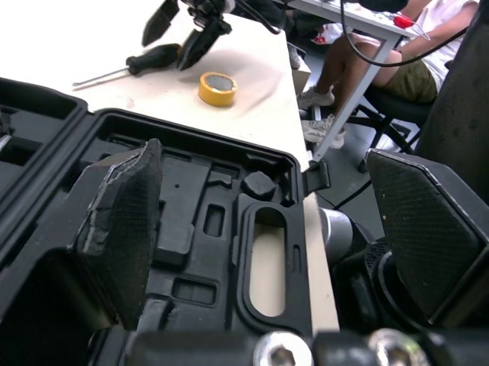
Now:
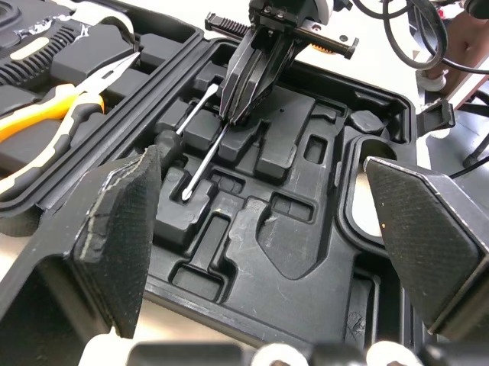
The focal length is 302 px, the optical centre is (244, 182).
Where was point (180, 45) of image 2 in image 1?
[61, 122]
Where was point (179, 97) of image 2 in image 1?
[61, 187]
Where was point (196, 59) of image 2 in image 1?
[81, 137]
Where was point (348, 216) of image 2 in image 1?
[246, 301]
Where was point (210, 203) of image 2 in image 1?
hidden
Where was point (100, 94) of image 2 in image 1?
out of view
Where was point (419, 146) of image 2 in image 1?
[306, 205]
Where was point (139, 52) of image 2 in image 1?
[10, 136]
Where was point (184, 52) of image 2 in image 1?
[66, 131]
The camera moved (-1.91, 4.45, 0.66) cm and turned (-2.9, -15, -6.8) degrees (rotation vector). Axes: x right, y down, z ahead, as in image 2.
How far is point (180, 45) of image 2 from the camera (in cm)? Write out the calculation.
In image 1: (61, 122)
Lens distortion: small
With the camera's turn undone = (61, 122) rotated by (2.9, 15, 6.8) degrees = (163, 98)
Disparity in y = 98 - 45 = 53 px
Pixels from centre = 98 - 182 = -84 px
Depth = (focal length · move down - pixels from centre · move ahead) / disparity = (302 · 4.45 - (-84) · 0.66) / 53 = (1343.9 - (-55.44)) / 53 = 1399.34 / 53 = 26.4 cm
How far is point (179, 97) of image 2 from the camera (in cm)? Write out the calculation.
In image 1: (61, 187)
Lens distortion: small
With the camera's turn undone = (61, 187) rotated by (2.9, 15, 6.8) degrees = (157, 157)
Disparity in y = 157 - 97 = 60 px
Pixels from centre = 157 - 182 = -25 px
Depth = (focal length · move down - pixels from centre · move ahead) / disparity = (302 · 4.45 - (-25) · 0.66) / 60 = (1343.9 - (-16.5)) / 60 = 1360.4 / 60 = 22.7 cm
